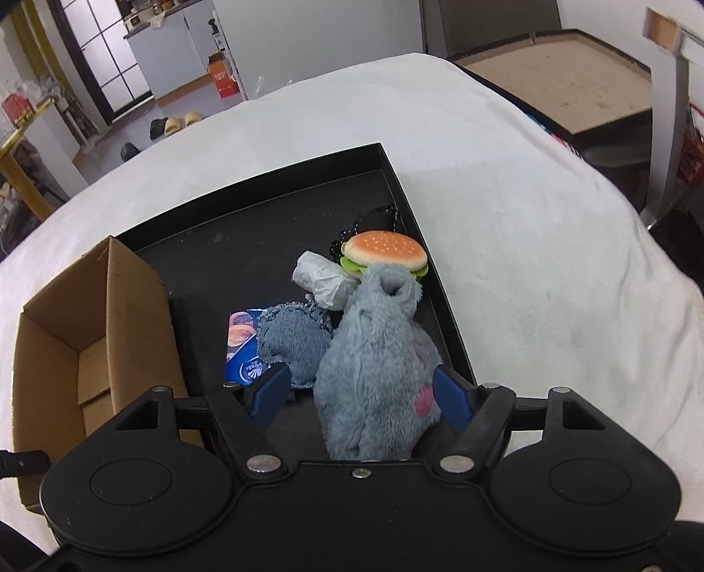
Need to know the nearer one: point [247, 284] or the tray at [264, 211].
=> It looks like point [247, 284] is nearer.
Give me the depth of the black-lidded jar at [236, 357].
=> I don't see the black-lidded jar anywhere in the frame.
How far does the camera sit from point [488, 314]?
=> The camera is 19.7 cm from point [488, 314].
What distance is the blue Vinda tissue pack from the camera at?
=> It's about 19.1 cm away.
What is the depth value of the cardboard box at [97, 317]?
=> The camera is 22.0 cm from the cardboard box at [97, 317].
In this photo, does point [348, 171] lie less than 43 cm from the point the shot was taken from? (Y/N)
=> Y
